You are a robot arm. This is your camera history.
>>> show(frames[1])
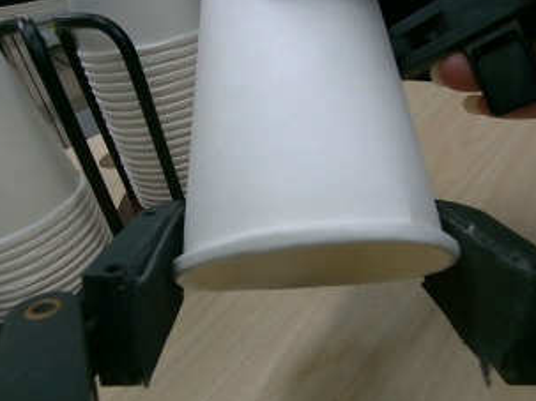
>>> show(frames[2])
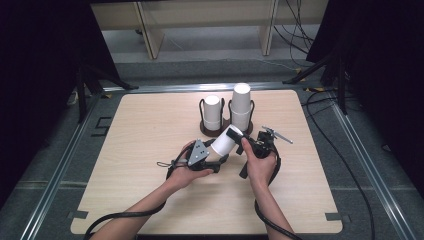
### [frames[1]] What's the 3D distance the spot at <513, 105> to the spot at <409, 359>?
10.1 centimeters.

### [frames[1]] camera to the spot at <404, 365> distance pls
14.9 centimeters.

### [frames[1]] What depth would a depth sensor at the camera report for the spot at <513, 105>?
12.2 centimeters.

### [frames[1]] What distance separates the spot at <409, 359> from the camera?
15.1 centimeters.

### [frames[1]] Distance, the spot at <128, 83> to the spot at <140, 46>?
2.0 centimeters.

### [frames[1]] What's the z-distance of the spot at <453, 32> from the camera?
12.5 centimeters.

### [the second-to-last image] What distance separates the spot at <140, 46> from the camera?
18.4 centimeters.

